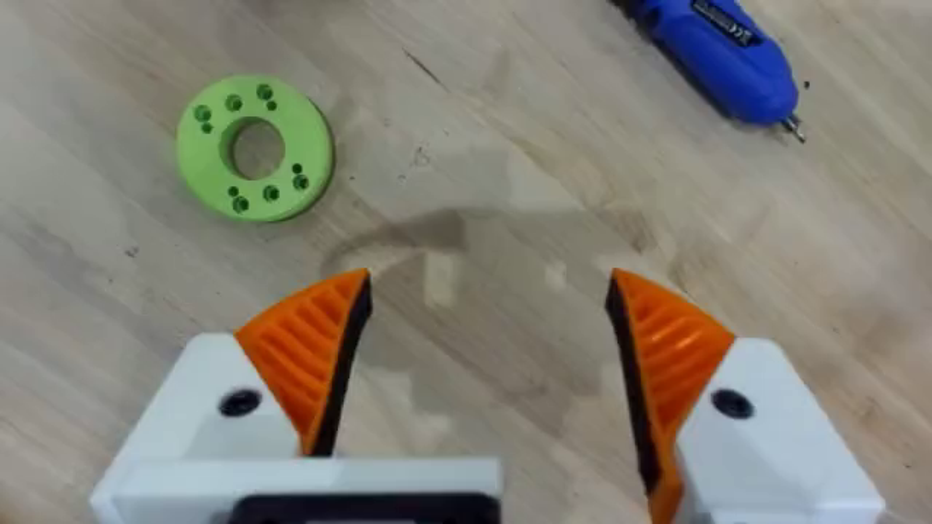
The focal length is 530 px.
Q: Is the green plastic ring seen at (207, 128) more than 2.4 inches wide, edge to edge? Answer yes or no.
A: yes
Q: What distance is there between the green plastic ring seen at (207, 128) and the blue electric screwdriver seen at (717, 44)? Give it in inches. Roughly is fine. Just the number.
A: 13
